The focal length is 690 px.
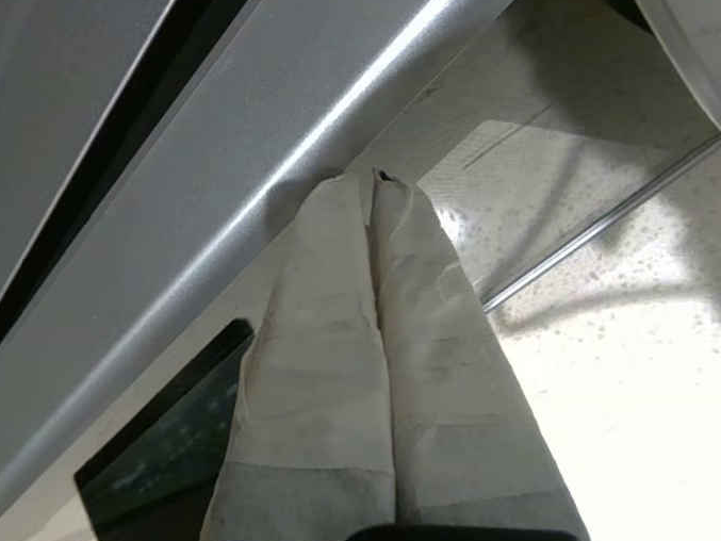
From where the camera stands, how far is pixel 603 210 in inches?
14.20

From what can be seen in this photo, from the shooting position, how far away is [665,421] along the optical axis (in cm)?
35.3

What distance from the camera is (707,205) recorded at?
0.331 meters

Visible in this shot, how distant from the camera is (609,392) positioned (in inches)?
14.44

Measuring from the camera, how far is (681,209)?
33.8 centimetres

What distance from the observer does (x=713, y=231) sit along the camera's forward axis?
1.087ft
